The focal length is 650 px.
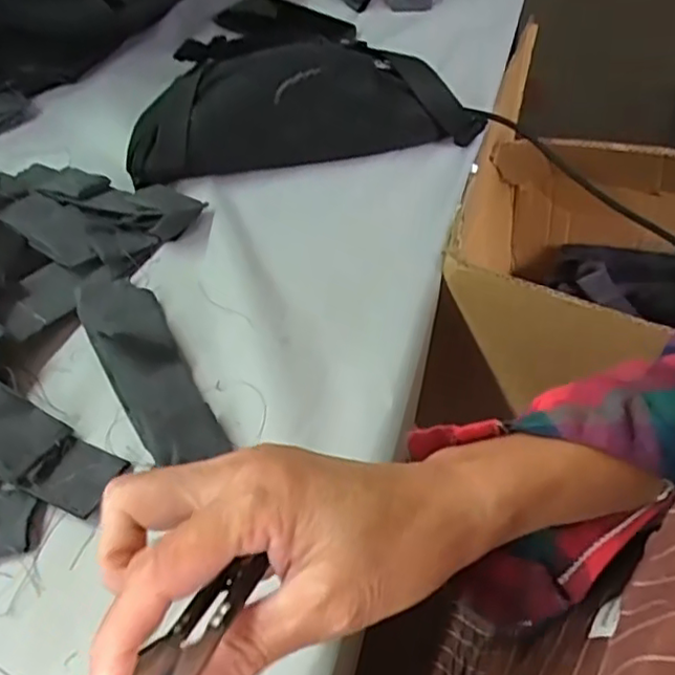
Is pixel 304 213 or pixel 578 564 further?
pixel 304 213

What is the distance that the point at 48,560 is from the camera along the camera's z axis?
370mm

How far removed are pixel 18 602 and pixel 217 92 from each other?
420 millimetres

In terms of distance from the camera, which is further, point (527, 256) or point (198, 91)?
point (527, 256)

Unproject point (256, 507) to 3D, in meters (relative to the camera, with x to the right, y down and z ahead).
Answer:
(-0.025, 0.053, 0.204)

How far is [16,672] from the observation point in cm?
33.6

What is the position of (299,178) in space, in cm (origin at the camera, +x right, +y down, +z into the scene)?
(-3.3, -13.9, 57.0)

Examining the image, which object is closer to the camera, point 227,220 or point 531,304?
point 531,304

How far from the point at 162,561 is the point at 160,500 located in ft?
0.100

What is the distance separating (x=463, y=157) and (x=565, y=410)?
0.355 metres

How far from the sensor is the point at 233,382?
441 mm

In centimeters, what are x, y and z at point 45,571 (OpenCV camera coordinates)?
(-16.4, 13.2, 36.7)

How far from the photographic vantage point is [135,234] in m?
0.537

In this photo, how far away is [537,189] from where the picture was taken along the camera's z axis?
0.900 m

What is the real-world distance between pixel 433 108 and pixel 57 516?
42.7cm

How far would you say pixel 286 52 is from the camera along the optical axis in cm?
56.4

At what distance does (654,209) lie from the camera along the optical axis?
2.894 feet

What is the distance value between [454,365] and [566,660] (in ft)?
1.027

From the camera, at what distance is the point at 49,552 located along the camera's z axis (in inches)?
14.68

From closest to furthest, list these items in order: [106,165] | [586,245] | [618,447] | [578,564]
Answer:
[618,447] < [578,564] < [106,165] < [586,245]

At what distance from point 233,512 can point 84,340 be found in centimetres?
30.9

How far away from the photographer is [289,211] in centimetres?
54.6

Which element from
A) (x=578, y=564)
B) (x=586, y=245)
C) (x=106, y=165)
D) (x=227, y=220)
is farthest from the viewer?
(x=586, y=245)
